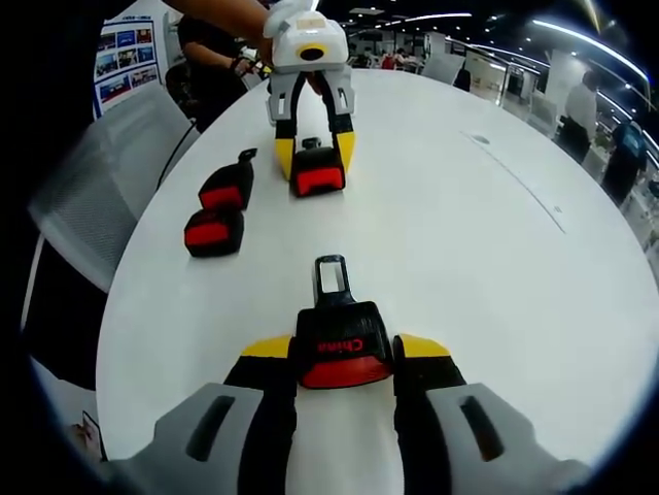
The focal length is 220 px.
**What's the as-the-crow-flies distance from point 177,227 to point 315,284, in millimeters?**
187mm

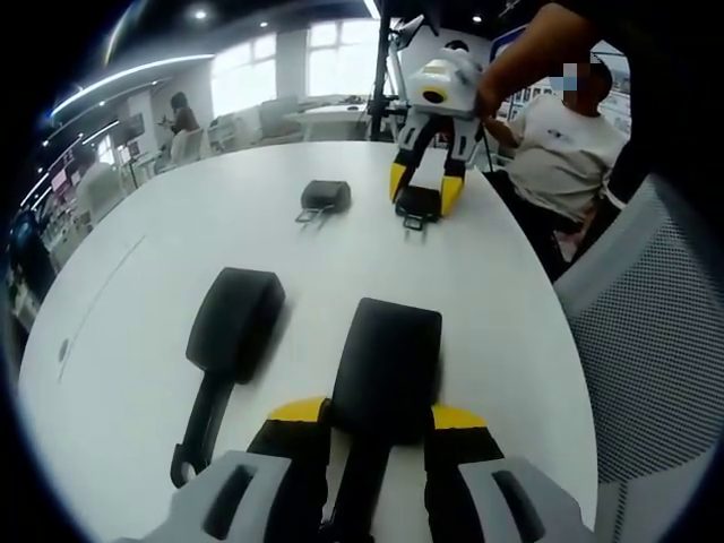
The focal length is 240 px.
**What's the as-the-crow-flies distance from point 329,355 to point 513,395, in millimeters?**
122mm

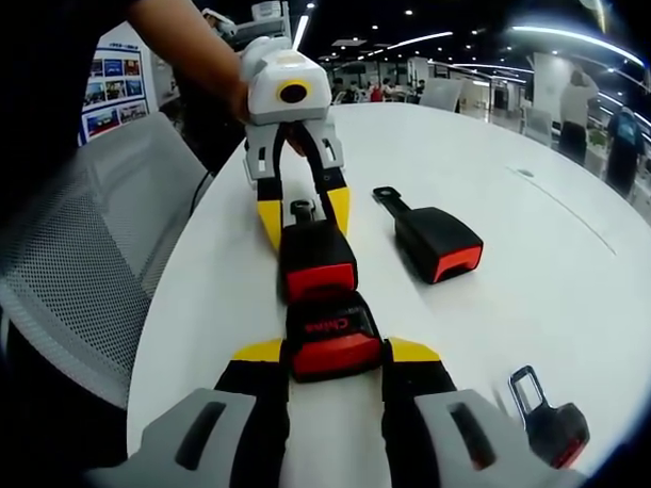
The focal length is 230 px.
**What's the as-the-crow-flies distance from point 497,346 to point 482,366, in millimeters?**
20mm

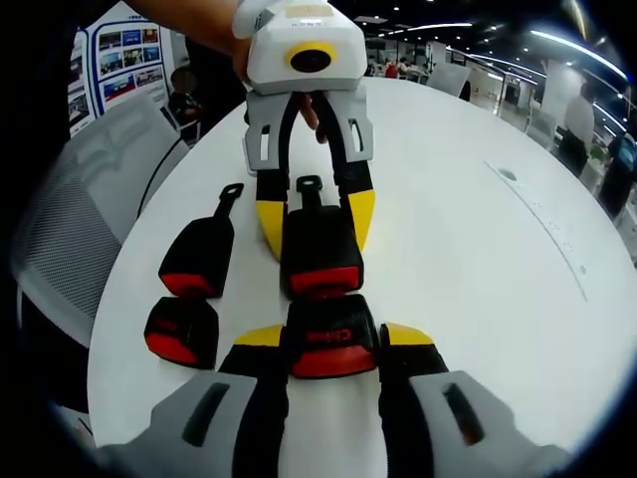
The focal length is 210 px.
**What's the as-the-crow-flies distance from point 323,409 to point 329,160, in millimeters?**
276mm

